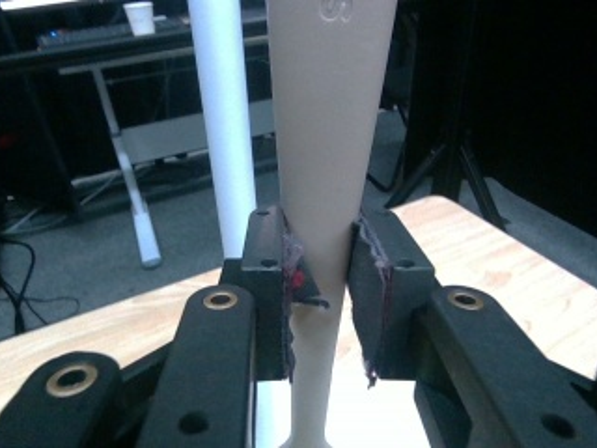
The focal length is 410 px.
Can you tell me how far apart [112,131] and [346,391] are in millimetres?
1386

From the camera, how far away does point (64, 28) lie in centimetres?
134.1

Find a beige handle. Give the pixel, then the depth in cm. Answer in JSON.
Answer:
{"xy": [325, 140], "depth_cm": 8.0}

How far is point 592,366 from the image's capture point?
395 millimetres

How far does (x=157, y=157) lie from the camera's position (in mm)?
1602

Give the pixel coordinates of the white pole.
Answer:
(224, 122)

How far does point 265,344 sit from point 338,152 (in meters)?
0.041

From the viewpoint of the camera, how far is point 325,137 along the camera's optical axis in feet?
0.261

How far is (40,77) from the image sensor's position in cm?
165.2

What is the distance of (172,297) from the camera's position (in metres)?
0.486

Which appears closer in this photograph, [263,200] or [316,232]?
[316,232]

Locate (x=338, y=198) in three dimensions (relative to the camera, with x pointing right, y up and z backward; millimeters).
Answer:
(8, 5, -87)

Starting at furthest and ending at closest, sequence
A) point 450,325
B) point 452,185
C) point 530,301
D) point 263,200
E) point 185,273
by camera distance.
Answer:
point 263,200 > point 452,185 > point 185,273 > point 530,301 > point 450,325

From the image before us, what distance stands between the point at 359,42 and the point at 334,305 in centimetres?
6.7

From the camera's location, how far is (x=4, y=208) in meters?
1.719

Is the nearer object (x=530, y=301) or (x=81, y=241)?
(x=530, y=301)

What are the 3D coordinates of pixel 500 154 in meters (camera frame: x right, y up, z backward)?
(0.797, 0.276, -1.625)

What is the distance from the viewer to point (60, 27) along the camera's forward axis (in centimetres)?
133.1

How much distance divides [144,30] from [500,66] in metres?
1.213
